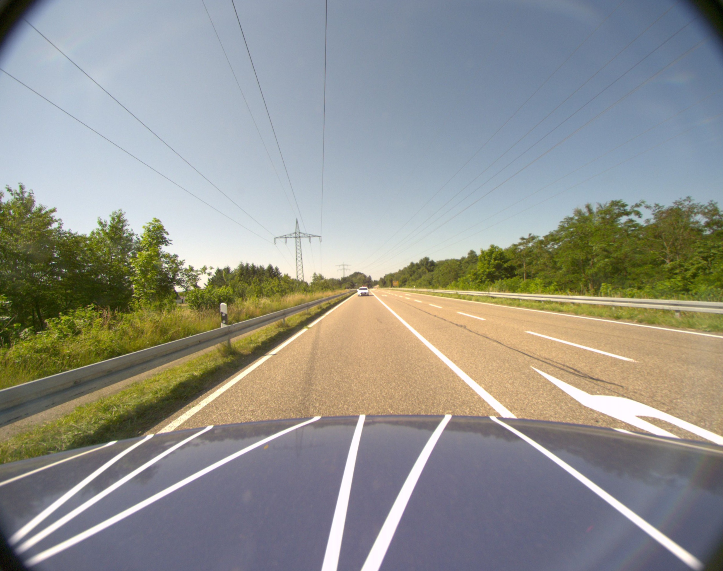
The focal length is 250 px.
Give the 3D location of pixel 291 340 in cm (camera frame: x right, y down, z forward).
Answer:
(-234, 168, 827)

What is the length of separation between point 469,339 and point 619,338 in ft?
12.7

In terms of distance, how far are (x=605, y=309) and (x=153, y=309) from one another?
57.6ft

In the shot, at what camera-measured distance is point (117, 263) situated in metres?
15.6

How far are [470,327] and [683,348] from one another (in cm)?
489

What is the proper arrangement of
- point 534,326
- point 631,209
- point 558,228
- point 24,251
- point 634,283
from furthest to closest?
point 558,228
point 631,209
point 634,283
point 24,251
point 534,326

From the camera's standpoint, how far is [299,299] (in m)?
25.7

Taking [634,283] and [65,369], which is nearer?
[65,369]

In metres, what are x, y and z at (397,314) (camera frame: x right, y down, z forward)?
(1.97, 1.45, 14.40)

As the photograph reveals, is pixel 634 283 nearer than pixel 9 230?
No

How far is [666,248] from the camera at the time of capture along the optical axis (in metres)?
19.5

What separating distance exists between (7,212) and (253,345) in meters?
15.8

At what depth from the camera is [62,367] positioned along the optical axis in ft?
18.0

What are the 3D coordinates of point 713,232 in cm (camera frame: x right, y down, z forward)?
(2313, -370, 1677)

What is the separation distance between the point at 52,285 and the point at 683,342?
28.2m

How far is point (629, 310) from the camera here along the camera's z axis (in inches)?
360

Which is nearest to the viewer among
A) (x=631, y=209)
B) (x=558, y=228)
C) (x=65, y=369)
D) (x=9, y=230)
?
(x=65, y=369)

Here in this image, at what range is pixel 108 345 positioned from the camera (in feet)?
21.2

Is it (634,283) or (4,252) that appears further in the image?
(634,283)

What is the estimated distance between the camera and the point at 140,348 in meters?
7.13

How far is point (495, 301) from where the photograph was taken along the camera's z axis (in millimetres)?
18246

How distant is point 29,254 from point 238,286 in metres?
19.1

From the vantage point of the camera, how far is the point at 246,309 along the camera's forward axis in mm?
15461
